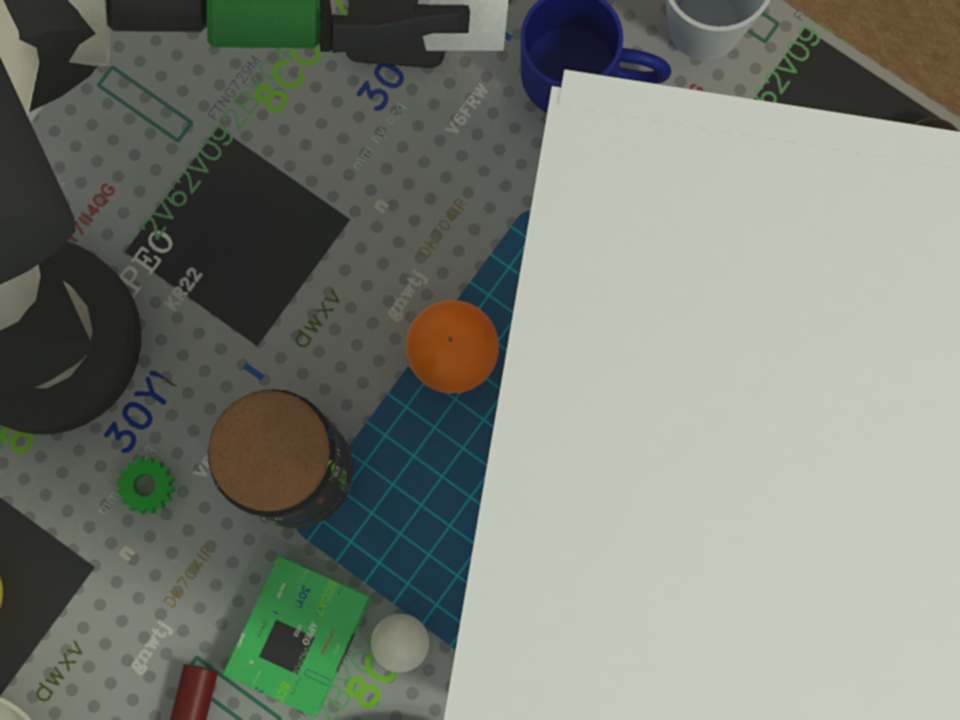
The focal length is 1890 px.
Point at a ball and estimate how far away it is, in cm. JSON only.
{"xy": [400, 643], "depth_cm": 127.9}
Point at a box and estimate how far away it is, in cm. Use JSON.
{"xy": [297, 636], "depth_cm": 129.6}
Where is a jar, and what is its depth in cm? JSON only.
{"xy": [280, 459], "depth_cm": 118.7}
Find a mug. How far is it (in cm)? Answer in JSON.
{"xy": [578, 47], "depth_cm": 137.5}
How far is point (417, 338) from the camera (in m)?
1.30
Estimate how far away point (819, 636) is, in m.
0.66
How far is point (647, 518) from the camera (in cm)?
66.9
